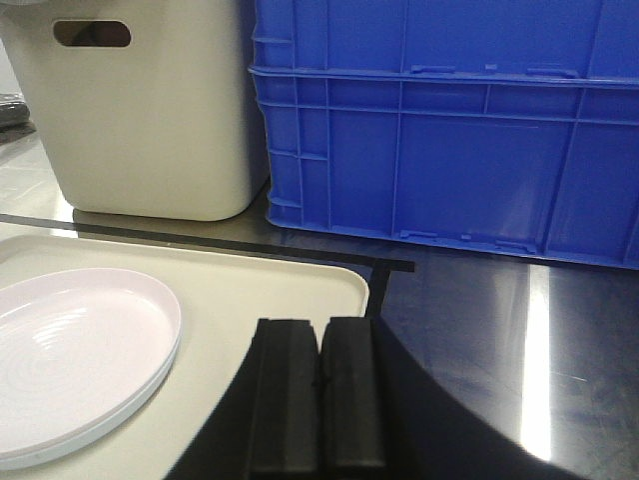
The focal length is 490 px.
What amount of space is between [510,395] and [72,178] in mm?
477

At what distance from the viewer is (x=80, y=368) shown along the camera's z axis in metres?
0.352

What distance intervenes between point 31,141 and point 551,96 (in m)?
0.766

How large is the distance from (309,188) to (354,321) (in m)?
0.390

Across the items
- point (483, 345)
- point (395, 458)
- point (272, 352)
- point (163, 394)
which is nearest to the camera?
point (395, 458)

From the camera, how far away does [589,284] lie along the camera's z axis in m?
0.432

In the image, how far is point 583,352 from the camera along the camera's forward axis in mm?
364

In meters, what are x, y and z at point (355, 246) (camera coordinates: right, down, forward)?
(0.037, 0.021, 0.492)

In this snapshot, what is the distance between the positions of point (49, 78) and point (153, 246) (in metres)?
0.187

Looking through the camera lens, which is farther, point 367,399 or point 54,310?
point 54,310

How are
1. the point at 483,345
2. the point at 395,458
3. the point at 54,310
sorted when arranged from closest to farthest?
1. the point at 395,458
2. the point at 483,345
3. the point at 54,310

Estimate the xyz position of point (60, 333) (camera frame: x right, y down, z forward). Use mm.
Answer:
(-197, 83, 384)

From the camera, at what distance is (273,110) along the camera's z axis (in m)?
0.464

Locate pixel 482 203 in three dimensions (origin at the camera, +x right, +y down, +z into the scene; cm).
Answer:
(15.0, -2.0, 45.5)

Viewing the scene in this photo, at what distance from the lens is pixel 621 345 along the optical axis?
0.369 metres

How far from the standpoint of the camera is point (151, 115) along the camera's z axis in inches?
18.86

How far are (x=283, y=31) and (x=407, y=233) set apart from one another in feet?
0.718

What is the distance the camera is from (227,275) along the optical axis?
1.484ft

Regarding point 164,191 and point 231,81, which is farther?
point 164,191

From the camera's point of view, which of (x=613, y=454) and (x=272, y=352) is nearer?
(x=272, y=352)

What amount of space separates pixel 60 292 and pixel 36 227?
165mm

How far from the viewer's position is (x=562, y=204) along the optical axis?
43.3cm

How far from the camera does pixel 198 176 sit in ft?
1.674
